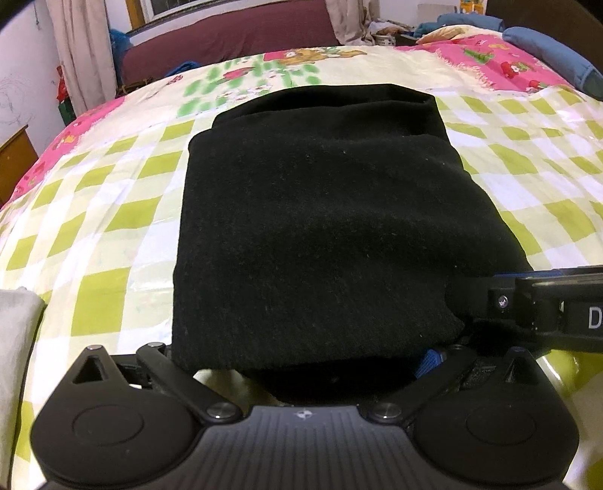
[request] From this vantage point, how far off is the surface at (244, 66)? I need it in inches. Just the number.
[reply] 28
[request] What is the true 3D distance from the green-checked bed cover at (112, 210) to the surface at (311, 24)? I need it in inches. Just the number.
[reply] 82
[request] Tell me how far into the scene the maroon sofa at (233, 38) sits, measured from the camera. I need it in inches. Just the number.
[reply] 60
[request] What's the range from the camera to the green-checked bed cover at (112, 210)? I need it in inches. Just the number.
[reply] 10
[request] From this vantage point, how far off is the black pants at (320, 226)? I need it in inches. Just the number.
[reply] 5
